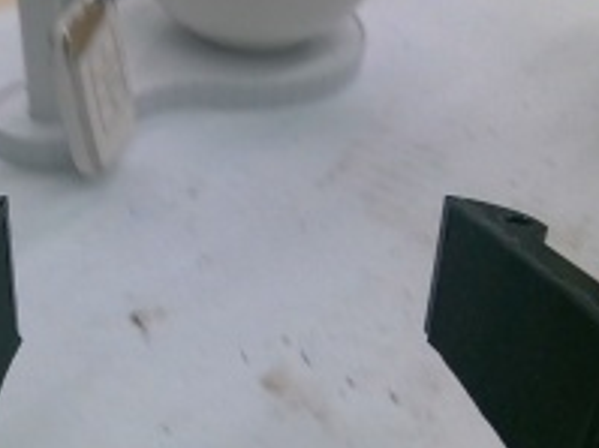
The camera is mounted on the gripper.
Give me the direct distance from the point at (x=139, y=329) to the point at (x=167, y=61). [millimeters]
About 170 mm.
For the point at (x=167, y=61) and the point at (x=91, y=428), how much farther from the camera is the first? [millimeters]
About 149 mm.
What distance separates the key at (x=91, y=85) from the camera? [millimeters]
About 251 mm.
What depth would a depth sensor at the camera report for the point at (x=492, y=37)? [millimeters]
About 461 mm.
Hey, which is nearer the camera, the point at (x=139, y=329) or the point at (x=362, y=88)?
The point at (x=139, y=329).
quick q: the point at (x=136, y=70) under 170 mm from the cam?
No.
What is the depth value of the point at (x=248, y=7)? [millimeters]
About 322 mm.
